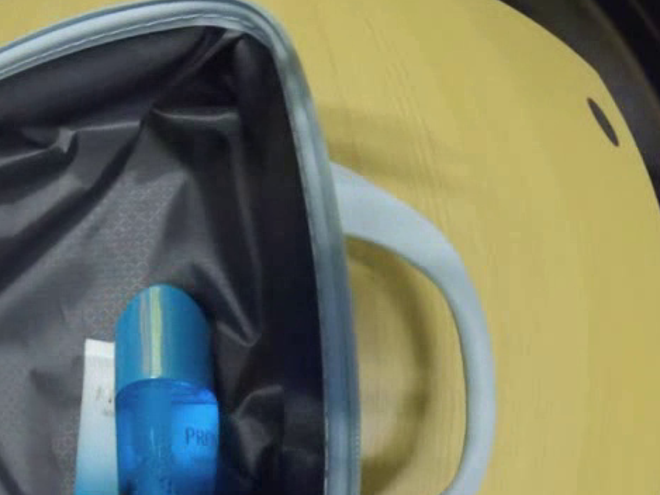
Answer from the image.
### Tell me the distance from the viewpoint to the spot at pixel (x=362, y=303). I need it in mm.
257

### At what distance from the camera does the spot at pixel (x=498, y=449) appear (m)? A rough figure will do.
0.24

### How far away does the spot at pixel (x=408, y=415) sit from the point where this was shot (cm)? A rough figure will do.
24

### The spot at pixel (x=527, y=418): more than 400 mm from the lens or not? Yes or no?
No.

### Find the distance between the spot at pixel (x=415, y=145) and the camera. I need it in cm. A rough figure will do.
30

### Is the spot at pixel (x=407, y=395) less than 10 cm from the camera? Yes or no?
No.

